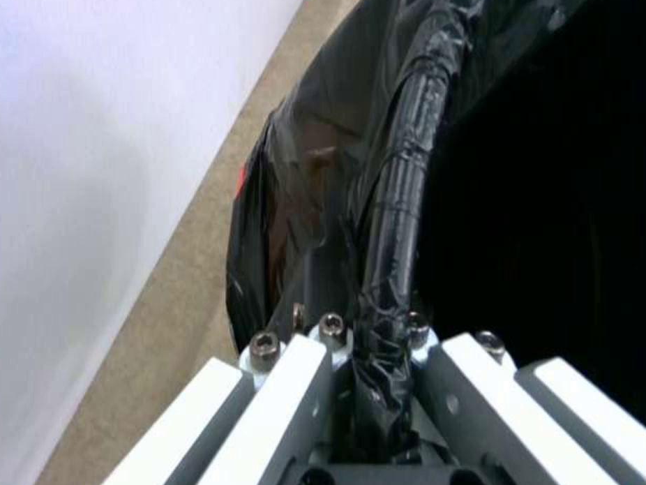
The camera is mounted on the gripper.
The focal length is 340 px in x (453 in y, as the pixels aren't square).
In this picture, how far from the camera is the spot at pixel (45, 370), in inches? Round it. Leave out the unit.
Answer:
15
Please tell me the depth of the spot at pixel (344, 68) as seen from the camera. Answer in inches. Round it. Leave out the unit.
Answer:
5
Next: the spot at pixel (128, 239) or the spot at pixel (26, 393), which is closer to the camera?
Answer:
spot at pixel (26, 393)
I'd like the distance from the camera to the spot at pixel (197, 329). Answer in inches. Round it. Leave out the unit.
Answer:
21
